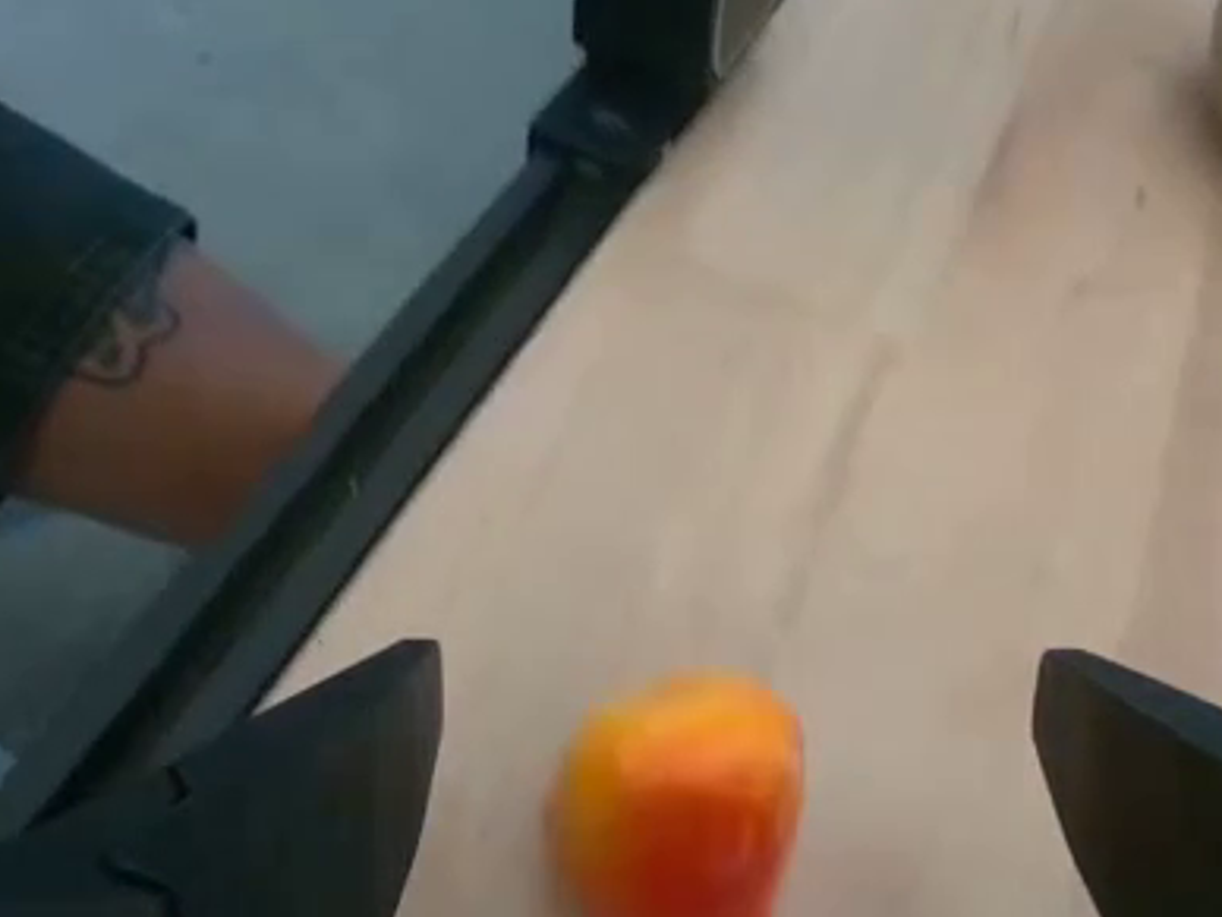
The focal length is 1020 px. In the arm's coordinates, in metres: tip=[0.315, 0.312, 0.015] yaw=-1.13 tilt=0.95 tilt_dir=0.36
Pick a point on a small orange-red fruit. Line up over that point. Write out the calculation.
Small orange-red fruit: pixel (678, 827)
Where the gripper would land: (757, 688)
Error right in the picture ≈ -0.009 m
Error up in the picture ≈ -0.015 m
Picture right, in the arm's axes = (cos(yaw), sin(yaw)) = (cos(-1.13), sin(-1.13)) = (0.427, -0.904)
Picture up, in the arm's axes = (-sin(yaw), cos(yaw)) = (0.904, 0.427)
Move = error right * picture right + error up * picture up = -0.009 * (0.427, -0.904) + (-0.015) * (0.904, 0.427) = (-0.017, 0.002) m
New position = tip + move = (0.315, 0.312) + (-0.017, 0.002) = (0.298, 0.314) m
Distance to move = sqrt((-0.017)^2 + 0.002^2) = 0.017 m
Already lined up (within 0.02 m)? 0.017 < 0.02, so yes
